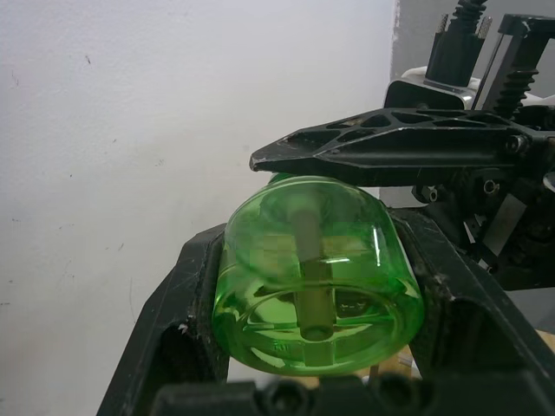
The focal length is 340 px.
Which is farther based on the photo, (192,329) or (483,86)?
(483,86)

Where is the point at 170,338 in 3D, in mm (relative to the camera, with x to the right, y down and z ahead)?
(-20, 23, 62)

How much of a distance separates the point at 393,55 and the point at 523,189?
703 millimetres

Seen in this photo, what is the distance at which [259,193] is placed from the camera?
0.274 feet

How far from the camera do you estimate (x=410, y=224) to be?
0.08 meters

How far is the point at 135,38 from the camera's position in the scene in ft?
0.94

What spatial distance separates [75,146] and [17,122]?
0.04 m

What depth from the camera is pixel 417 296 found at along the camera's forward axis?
67mm

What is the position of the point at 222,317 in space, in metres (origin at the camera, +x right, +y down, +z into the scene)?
(-0.012, 0.022, 0.069)

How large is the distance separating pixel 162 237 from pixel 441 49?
0.29 meters

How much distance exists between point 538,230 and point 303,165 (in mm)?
77

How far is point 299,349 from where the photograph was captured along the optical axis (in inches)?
2.97

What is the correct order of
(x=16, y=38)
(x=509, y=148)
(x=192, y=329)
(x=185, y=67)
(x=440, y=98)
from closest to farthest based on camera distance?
(x=192, y=329) → (x=509, y=148) → (x=440, y=98) → (x=16, y=38) → (x=185, y=67)

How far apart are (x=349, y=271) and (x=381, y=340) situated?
0.065 feet

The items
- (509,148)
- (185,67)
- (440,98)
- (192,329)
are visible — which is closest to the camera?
(192,329)

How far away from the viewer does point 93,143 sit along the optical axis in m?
0.28

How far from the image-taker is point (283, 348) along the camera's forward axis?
7.5 centimetres

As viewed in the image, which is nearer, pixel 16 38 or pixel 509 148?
pixel 509 148

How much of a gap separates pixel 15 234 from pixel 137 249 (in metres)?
0.10

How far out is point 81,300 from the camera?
29.2cm

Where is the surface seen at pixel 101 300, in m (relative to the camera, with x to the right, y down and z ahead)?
(-0.161, 0.082, 0.306)

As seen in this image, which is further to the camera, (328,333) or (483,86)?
(483,86)

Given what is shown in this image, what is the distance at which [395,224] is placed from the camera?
0.08 meters
